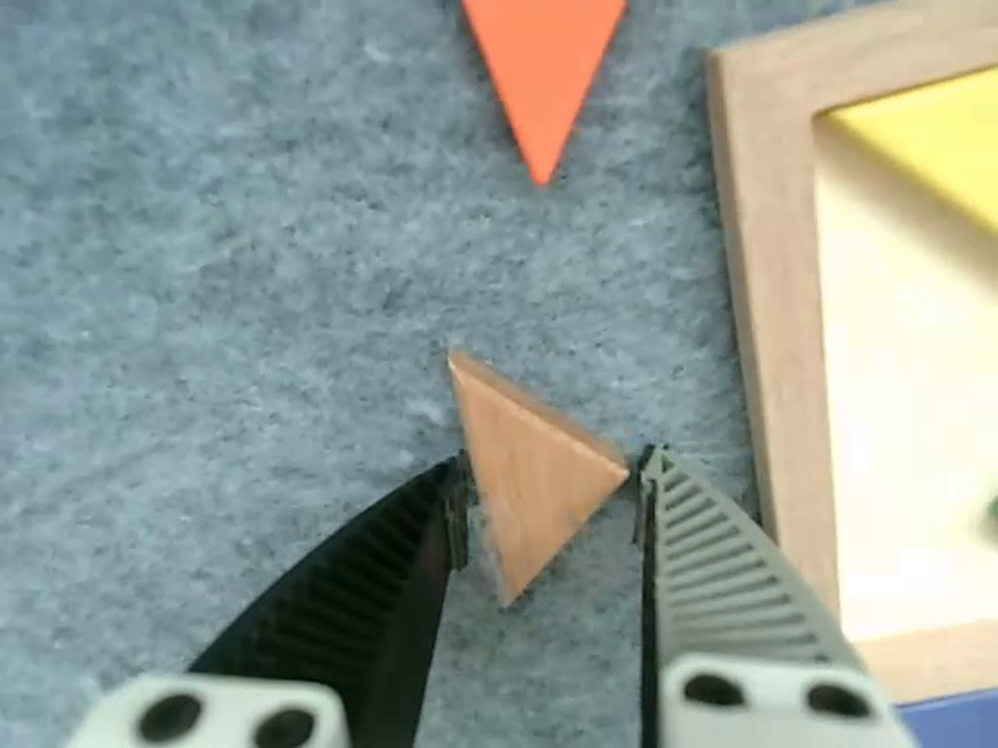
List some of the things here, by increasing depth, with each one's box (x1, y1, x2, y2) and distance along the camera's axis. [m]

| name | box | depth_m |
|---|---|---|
| yellow triangle block | [826, 67, 998, 234] | 0.087 |
| wooden tray | [708, 0, 998, 700] | 0.104 |
| blue plastic object | [900, 690, 998, 748] | 0.136 |

